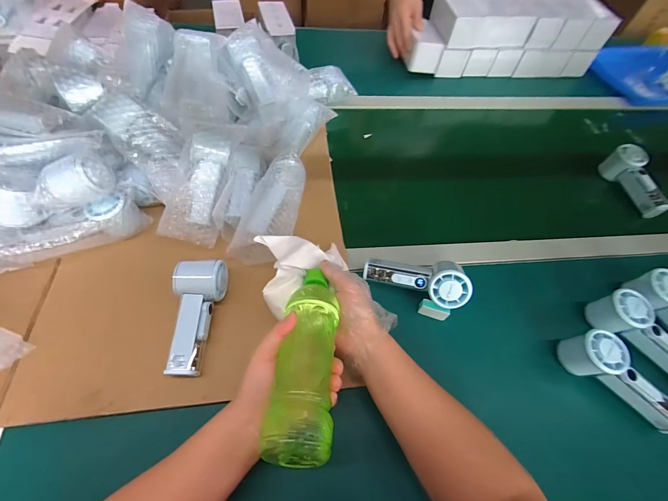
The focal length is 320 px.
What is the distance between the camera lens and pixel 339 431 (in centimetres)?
42.7

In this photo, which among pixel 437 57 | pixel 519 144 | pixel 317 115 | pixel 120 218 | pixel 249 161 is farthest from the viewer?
pixel 519 144

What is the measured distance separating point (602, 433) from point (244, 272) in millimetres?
554

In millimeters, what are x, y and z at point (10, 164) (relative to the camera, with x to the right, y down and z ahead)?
(-434, -115, 422)

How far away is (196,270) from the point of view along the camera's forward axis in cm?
41.6

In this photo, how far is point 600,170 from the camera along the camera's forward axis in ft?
2.29

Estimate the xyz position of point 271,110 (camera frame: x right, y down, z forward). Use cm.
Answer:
(-12.1, -27.0, 60.8)

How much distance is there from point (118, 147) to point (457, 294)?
1.818ft

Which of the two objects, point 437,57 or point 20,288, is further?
point 437,57

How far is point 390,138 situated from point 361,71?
38.2 centimetres

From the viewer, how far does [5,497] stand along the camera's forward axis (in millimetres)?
351

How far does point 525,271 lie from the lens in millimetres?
643

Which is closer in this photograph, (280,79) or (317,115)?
(280,79)

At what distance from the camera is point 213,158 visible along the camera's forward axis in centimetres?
47.1

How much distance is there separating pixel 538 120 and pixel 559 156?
13.8cm

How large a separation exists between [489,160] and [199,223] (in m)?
0.98

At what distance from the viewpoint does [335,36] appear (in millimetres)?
958

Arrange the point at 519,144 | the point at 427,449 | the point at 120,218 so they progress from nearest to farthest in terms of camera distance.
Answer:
the point at 427,449, the point at 120,218, the point at 519,144

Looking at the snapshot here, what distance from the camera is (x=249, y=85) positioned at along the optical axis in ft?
1.96

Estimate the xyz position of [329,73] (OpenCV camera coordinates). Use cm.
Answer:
(-1.1, -38.4, 68.8)

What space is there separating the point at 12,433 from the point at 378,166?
1.33 meters

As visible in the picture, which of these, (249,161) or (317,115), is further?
(317,115)

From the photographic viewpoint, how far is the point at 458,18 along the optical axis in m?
0.73
